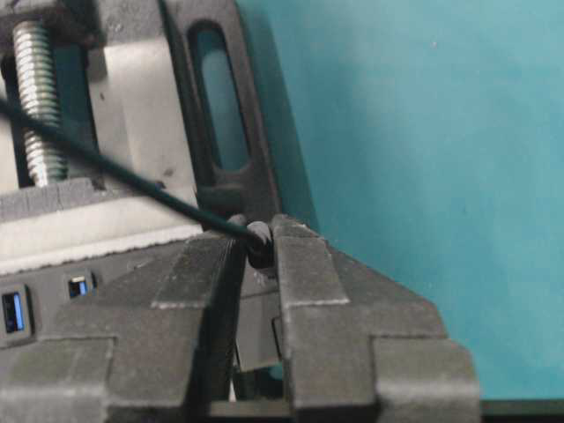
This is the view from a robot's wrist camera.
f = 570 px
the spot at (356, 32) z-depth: 10.4 in
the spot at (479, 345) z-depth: 9.5 in
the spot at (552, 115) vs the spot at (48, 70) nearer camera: the spot at (48, 70)
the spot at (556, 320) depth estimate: 9.6 in
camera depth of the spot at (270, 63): 10.3 in
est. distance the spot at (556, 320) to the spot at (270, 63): 6.6 in
